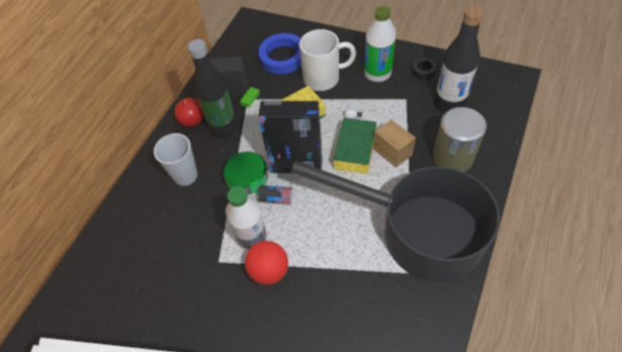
What's the camera's distance to the bottle at pixel (460, 63) in metres? No need to be exact.
roughly 0.91 m

what is distance of the cup at pixel (174, 152) to the camera
I need it in metres. No need to be exact.
roughly 0.96 m

Depth comparison between the spot at (33, 188) and the spot at (272, 40): which is farther?
the spot at (272, 40)

i need the depth for the block at pixel (393, 143)
I need it in metres. No need to be exact.
roughly 0.93 m

For this image, determine the depth of the spot at (486, 238). I need it in metres. No need to be exact.
roughly 0.84 m

Is the spot at (423, 224) nearer to the camera than the spot at (168, 116), or the other way round?
the spot at (423, 224)

From the bottle at pixel (460, 63), how far is the cup at pixel (174, 152) in metres? No need to be exact.
roughly 0.56 m

